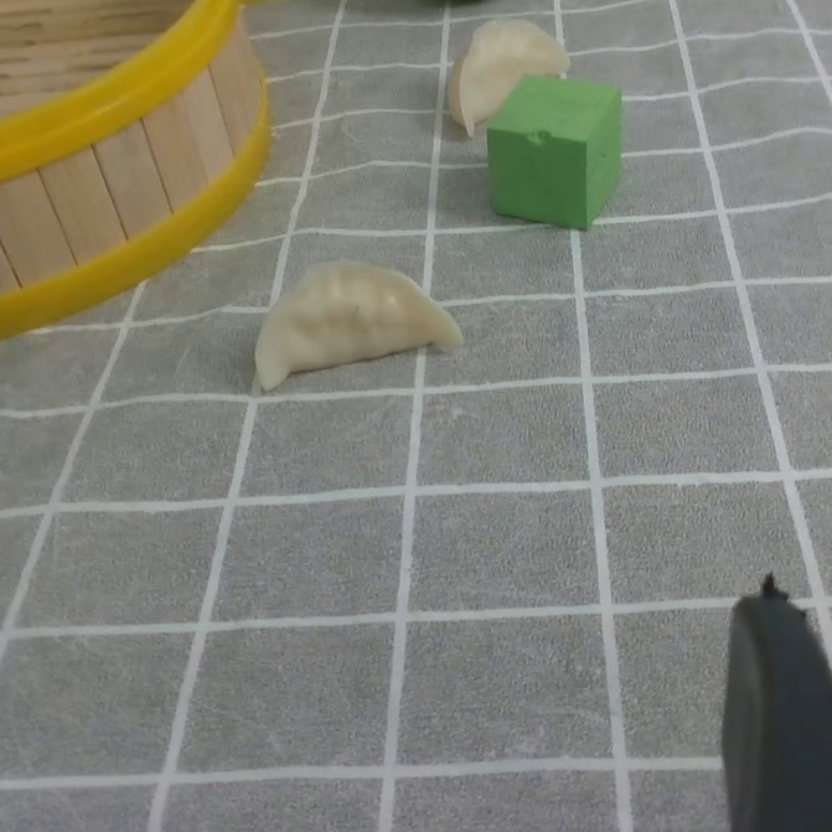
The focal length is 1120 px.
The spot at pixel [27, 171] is 5.1 centimetres above the tabletop.
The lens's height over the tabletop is 21.7 centimetres.
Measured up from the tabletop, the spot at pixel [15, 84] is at 2.5 centimetres.
